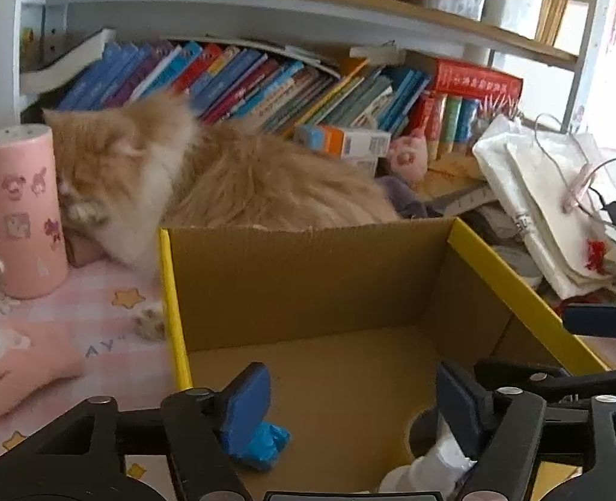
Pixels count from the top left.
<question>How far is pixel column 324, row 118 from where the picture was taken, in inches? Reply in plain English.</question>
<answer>Along the camera's viewing axis, pixel column 324, row 118 is 26.9 in out.</answer>
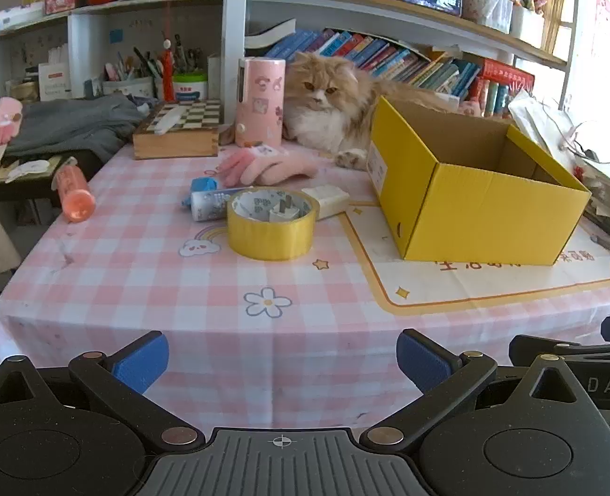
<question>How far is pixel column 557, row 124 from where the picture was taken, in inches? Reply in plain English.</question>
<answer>Along the camera's viewing axis, pixel column 557, row 124 is 26.8 in out.</answer>
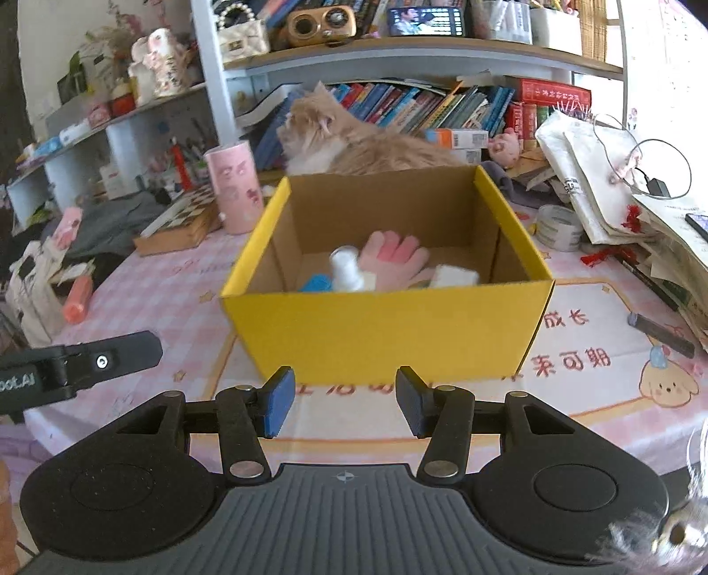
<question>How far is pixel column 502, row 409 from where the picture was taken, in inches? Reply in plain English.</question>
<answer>Along the camera's viewing axis, pixel column 502, row 409 is 3.2 in out.</answer>
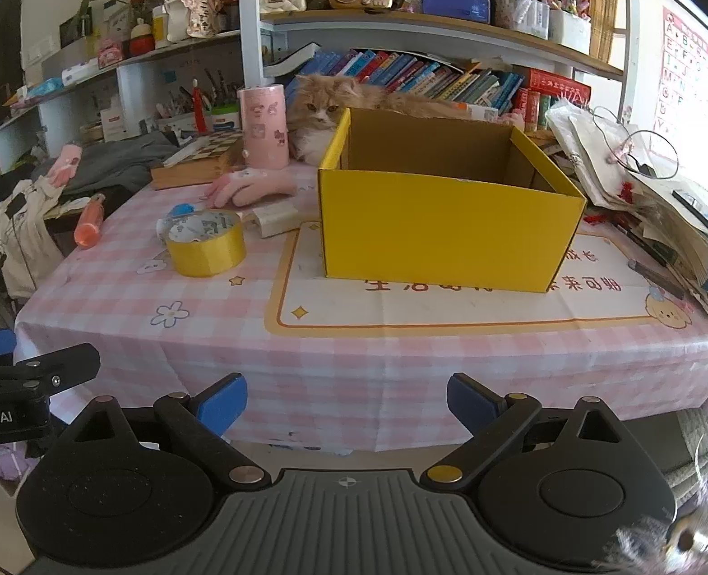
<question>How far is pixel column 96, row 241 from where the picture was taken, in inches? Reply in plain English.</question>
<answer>Along the camera's viewing axis, pixel column 96, row 241 is 15.5 in out.</answer>
